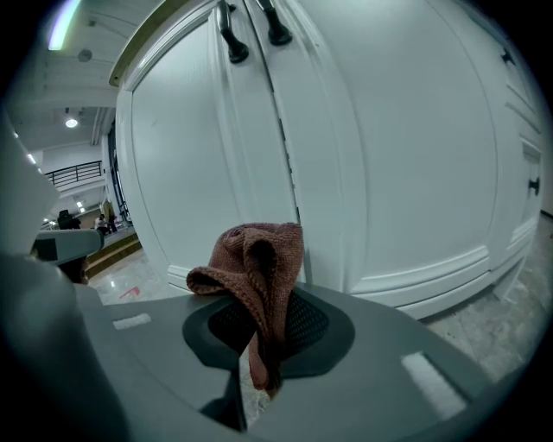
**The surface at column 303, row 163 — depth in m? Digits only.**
0.09

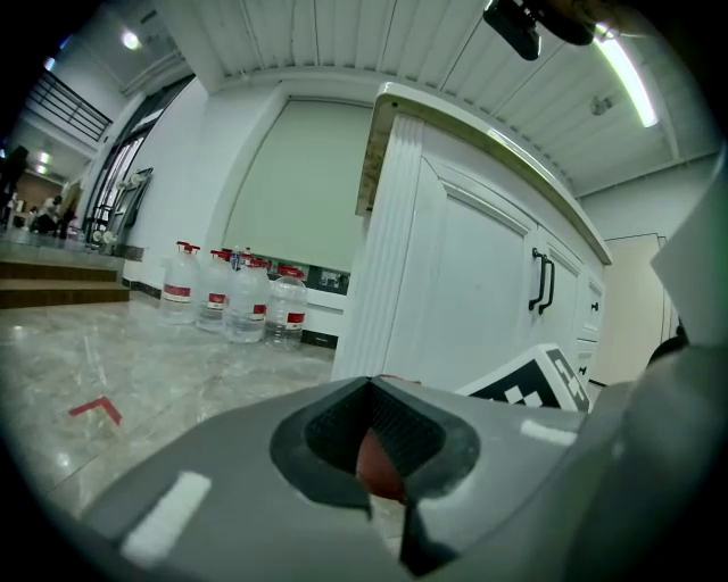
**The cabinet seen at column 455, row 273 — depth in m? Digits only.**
0.23

